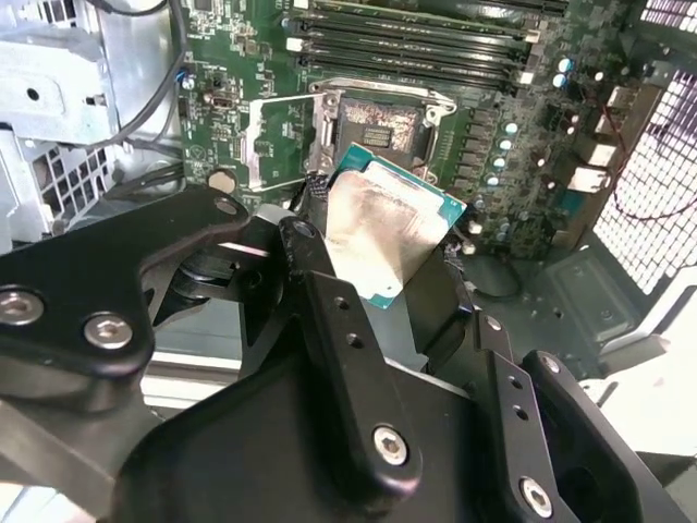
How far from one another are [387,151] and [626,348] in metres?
0.198

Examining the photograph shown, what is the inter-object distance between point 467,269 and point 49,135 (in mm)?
299

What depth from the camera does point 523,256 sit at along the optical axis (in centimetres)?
37.2

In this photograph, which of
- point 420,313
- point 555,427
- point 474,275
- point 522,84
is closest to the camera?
point 555,427

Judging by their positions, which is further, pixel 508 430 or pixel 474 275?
pixel 474 275

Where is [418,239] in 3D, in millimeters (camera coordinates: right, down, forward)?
(25, -7, 148)

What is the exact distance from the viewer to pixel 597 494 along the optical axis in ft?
0.280

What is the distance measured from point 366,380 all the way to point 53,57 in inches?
9.32

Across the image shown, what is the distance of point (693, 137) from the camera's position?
0.763ft

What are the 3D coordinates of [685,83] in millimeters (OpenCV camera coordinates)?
(192, -100, 242)

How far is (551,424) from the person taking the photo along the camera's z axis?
0.100 m

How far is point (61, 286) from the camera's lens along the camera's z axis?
0.208 ft

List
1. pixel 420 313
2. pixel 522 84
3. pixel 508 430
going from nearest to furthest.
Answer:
pixel 508 430 → pixel 420 313 → pixel 522 84

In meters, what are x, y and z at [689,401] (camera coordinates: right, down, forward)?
(0.206, 0.085, 0.256)

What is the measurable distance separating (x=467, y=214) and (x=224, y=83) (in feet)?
0.669

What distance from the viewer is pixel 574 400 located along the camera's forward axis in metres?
0.099

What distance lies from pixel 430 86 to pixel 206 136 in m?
0.164

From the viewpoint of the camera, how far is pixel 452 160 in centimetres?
32.3

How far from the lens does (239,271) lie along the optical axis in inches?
4.18

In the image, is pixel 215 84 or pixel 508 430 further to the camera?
pixel 215 84

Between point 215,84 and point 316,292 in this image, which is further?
point 215,84

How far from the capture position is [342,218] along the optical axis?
0.472ft
